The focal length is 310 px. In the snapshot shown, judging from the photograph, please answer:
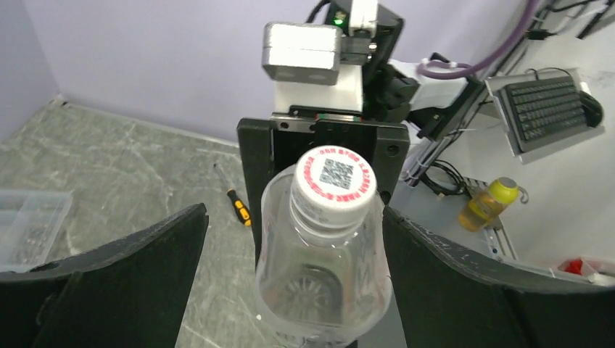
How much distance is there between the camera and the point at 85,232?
605 millimetres

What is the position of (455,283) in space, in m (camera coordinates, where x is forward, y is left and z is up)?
(0.075, -0.036, -0.026)

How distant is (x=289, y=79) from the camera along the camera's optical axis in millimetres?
184

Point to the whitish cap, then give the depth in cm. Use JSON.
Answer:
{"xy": [334, 182], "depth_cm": 10.9}

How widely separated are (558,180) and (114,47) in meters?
1.642

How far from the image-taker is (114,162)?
2.389 feet

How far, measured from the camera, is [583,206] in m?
1.435

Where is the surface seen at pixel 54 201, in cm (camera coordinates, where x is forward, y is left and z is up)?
(60.3, 49.1, -5.1)

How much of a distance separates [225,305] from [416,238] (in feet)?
1.841

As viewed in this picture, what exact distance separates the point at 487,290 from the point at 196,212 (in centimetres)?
11.0

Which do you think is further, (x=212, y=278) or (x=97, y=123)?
(x=97, y=123)

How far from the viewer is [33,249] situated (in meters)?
0.553

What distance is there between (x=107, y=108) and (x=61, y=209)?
1.201 feet

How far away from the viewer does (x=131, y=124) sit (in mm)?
817

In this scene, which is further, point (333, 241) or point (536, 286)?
point (333, 241)

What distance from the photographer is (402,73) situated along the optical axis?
0.343 metres

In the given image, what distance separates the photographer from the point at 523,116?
2.153 ft

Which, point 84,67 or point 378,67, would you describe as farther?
point 84,67
